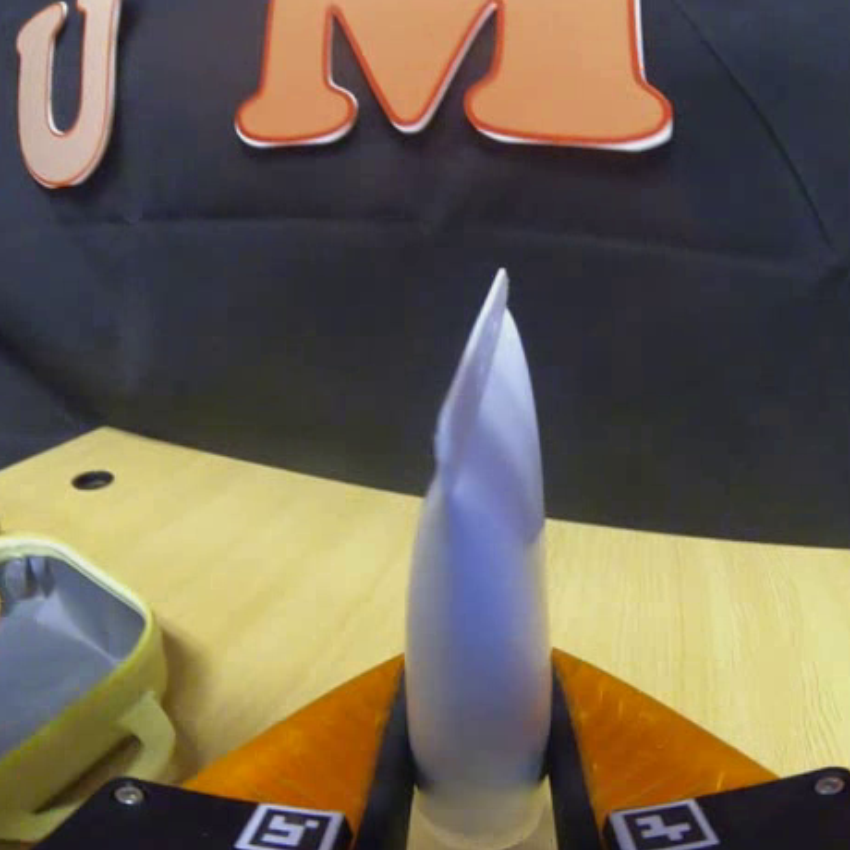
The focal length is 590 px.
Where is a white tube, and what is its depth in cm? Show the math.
Position in the image: (483, 584)
Edge pixels: (411, 562), (544, 562)
Size in the image = 544 − 411 = 133 px
True size ≈ 2.3 cm
Depth = focal length × true size ÷ size in the image = 590 × 2.3 ÷ 133 = 10.2 cm
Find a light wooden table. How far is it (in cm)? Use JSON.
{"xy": [760, 640], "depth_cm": 39.3}
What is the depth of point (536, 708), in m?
0.097
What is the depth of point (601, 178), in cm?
39.5
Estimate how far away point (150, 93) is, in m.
0.456
